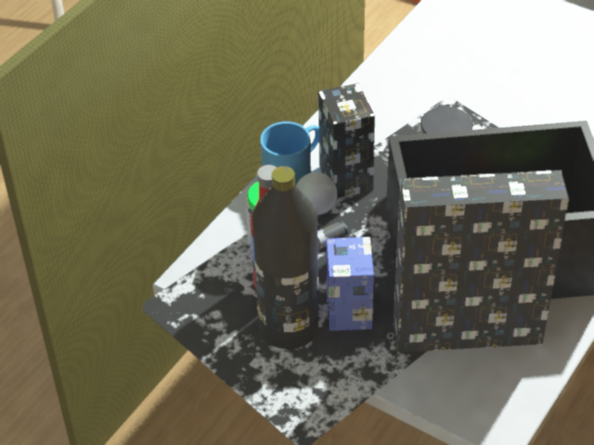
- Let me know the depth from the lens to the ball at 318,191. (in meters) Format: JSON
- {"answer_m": 2.09}
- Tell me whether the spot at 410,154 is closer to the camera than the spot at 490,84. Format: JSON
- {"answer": true}
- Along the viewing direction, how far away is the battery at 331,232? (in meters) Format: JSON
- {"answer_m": 2.07}
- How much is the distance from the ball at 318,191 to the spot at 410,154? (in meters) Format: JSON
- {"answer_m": 0.16}
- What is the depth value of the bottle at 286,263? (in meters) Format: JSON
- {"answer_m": 1.82}
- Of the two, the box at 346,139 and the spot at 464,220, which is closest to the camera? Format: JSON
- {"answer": "spot at 464,220"}
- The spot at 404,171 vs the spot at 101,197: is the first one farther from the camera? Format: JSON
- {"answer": false}
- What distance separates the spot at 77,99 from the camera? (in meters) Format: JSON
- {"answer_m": 2.13}
